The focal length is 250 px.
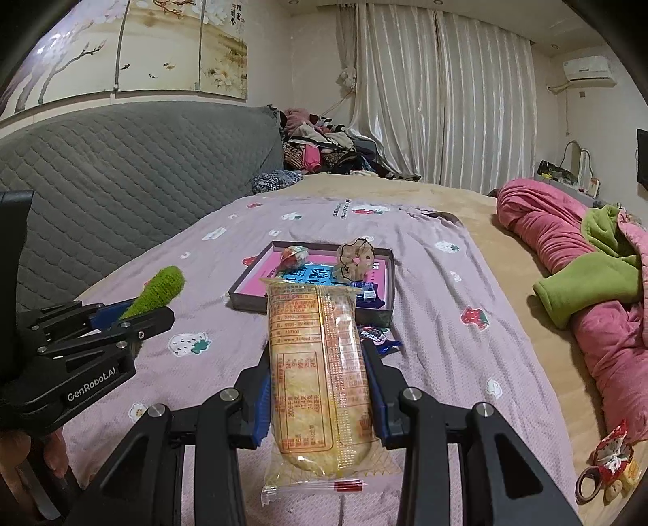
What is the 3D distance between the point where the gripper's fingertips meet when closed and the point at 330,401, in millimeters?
44

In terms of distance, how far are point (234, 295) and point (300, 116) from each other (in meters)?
2.028

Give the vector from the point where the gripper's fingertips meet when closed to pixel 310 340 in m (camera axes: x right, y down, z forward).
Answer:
(-0.006, -0.012, -0.027)

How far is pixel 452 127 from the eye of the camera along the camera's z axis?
2.036m

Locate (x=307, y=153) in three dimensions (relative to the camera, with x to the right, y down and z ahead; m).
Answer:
(-0.113, -1.029, 1.797)

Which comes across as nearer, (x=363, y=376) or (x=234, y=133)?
(x=363, y=376)

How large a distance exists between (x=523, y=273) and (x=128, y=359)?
2.635ft

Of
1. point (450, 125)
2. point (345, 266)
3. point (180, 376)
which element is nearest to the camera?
point (180, 376)

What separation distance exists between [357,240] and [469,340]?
12.11 inches

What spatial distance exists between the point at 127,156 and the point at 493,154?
10.503 feet

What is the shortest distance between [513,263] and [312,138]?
1831 mm

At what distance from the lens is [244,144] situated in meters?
1.271

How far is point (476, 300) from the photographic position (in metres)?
0.437

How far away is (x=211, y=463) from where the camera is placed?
47 mm

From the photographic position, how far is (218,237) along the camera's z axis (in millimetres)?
734

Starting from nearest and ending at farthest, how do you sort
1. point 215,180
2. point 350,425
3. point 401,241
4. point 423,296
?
1. point 350,425
2. point 423,296
3. point 401,241
4. point 215,180

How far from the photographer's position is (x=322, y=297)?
115 millimetres

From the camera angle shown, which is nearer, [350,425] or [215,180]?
[350,425]

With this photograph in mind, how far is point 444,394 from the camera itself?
271 millimetres

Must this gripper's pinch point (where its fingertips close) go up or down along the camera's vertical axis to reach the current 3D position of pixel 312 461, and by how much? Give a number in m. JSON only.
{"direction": "down", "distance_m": 0.027}

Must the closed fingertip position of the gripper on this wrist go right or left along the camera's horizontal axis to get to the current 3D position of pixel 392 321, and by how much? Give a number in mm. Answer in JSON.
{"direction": "right", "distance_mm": 119}

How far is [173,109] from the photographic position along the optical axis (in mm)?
752

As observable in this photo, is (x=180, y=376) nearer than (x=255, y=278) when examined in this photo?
Yes

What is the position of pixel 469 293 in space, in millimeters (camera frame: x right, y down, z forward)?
(310, 22, 458)

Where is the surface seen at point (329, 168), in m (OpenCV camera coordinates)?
(0.059, -0.933, 1.881)

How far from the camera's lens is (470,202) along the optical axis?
1141 millimetres

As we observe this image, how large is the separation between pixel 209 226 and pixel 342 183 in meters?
0.926
